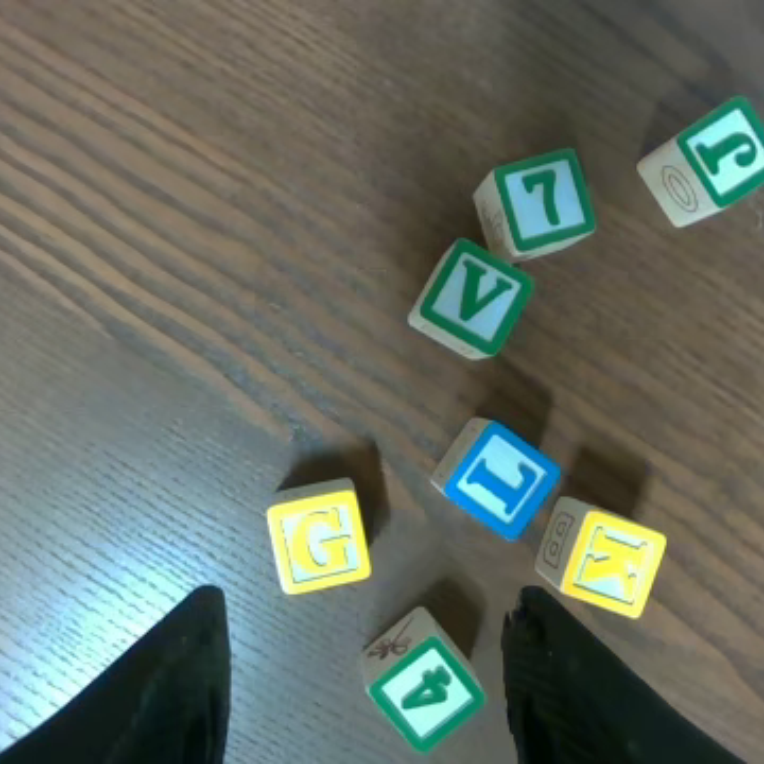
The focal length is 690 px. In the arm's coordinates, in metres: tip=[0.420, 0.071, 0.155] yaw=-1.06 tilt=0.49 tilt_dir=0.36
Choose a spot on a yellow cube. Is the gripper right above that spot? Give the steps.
Yellow cube: pixel (317, 529)
Where the gripper would land: (326, 497)
Gap right in the picture ≈ -0.004 m
Gap up in the picture ≈ -0.011 m
Picture right, in the arm's axes = (cos(yaw), sin(yaw)) = (cos(-1.06), sin(-1.06)) = (0.489, -0.872)
Picture up, in the arm's axes = (-sin(yaw), cos(yaw)) = (0.872, 0.489)
Move = gap right · picture right + gap up · picture up = -0.004 · (0.489, -0.872) + (-0.011) · (0.872, 0.489) = (-0.012, -0.002) m
Target = tip + move = (0.420, 0.071) + (-0.012, -0.002) = (0.408, 0.069) m
Length of the move = √((-0.012)² + (-0.002)²) = 0.012 m
Lined up (within 0.02 m)? 0.012 < 0.02, so yes
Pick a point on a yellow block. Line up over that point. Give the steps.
Yellow block: pixel (618, 550)
Where the gripper would land: (326, 497)
Gap right in the picture ≈ 0.098 m
Gap up in the picture ≈ -0.018 m
Picture right, in the arm's axes = (cos(yaw), sin(yaw)) = (cos(-1.06), sin(-1.06)) = (0.489, -0.872)
Picture up, in the arm's axes = (-sin(yaw), cos(yaw)) = (0.872, 0.489)
Move = gap right · picture right + gap up · picture up = 0.098 · (0.489, -0.872) + (-0.018) · (0.872, 0.489) = (0.032, -0.094) m
Target = tip + move = (0.420, 0.071) + (0.032, -0.094) = (0.452, -0.023) m
Length of the move = √(0.032² + (-0.094)²) = 0.099 m
Lined up already (within 0.02 m)? 0.099 ≥ 0.02, so no
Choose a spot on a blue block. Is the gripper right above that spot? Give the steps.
Blue block: pixel (506, 478)
Where the gripper would land: (326, 497)
Gap right in the picture ≈ 0.060 m
Gap up in the picture ≈ 0.007 m
Picture right, in the arm's axes = (cos(yaw), sin(yaw)) = (cos(-1.06), sin(-1.06)) = (0.489, -0.872)
Picture up, in the arm's axes = (-sin(yaw), cos(yaw)) = (0.872, 0.489)
Move = gap right · picture right + gap up · picture up = 0.060 · (0.489, -0.872) + 0.007 · (0.872, 0.489) = (0.035, -0.049) m
Target = tip + move = (0.420, 0.071) + (0.035, -0.049) = (0.455, 0.022) m
Length of the move = √(0.035² + (-0.049)²) = 0.060 m
Lined up (within 0.02 m)? 0.060 ≥ 0.02, so no
